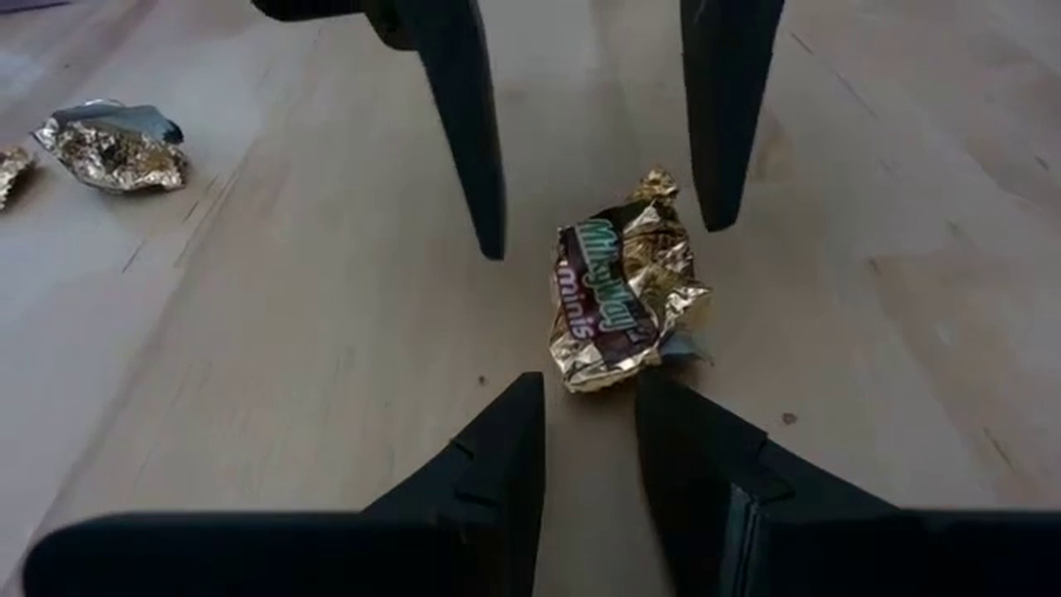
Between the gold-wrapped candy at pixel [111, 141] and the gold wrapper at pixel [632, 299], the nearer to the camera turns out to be the gold wrapper.
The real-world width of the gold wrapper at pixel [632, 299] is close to 3.0 cm.
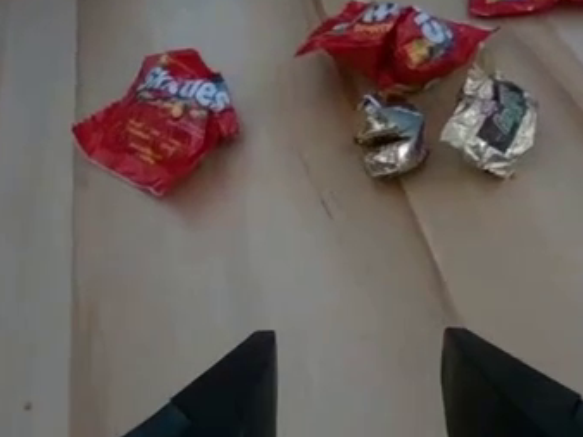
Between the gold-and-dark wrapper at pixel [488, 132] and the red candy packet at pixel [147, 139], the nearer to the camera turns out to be the gold-and-dark wrapper.
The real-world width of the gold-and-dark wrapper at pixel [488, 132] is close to 3.1 cm.
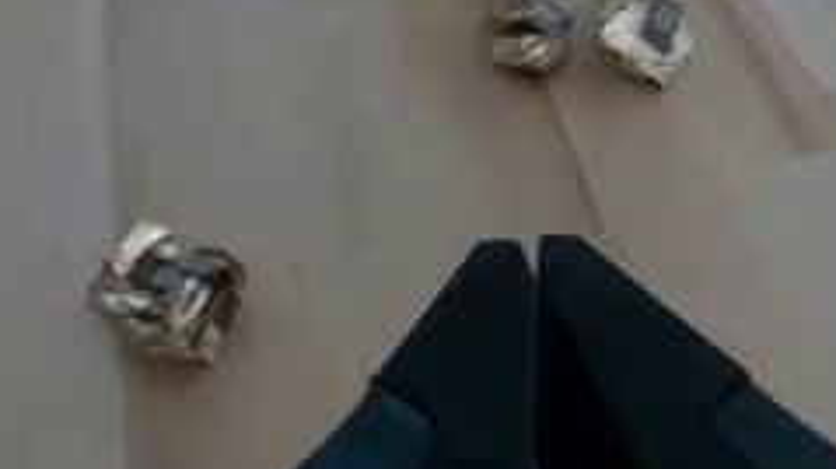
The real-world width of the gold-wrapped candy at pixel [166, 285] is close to 3.7 cm.
